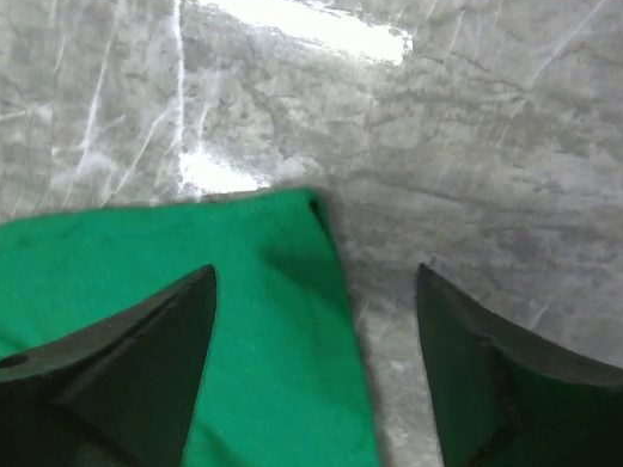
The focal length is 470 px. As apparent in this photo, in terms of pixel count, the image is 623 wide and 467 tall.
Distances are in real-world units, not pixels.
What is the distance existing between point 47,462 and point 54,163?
0.491ft

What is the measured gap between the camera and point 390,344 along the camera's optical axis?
0.162 metres

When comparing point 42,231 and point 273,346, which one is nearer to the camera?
point 273,346

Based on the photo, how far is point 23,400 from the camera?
5.9cm

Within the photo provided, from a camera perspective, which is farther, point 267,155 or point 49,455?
point 267,155

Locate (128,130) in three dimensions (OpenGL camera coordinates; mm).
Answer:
(-66, 37, -170)

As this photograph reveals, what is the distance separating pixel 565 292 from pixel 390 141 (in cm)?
6.8

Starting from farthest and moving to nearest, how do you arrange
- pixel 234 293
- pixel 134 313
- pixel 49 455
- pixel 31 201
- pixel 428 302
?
pixel 31 201 → pixel 234 293 → pixel 428 302 → pixel 134 313 → pixel 49 455

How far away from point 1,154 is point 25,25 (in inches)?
2.18

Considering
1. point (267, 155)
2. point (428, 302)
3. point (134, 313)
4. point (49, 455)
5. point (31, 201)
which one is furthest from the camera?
point (31, 201)

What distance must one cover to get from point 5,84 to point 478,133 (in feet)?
0.577

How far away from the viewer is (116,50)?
0.160 metres

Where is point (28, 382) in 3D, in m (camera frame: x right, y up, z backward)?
(-0.036, -0.019, -0.062)

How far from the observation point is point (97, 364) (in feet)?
0.256

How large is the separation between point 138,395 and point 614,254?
4.94 inches

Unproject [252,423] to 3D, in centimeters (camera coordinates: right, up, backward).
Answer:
(-2.4, -7.8, -19.7)

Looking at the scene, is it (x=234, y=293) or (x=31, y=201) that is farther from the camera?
(x=31, y=201)

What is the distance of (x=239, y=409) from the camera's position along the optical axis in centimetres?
19.7

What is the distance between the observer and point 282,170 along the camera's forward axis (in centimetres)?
15.4

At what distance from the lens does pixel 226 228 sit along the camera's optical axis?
169 mm

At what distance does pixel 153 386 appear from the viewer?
10.0cm

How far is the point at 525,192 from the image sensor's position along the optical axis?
0.426 ft

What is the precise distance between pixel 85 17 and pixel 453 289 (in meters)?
0.150
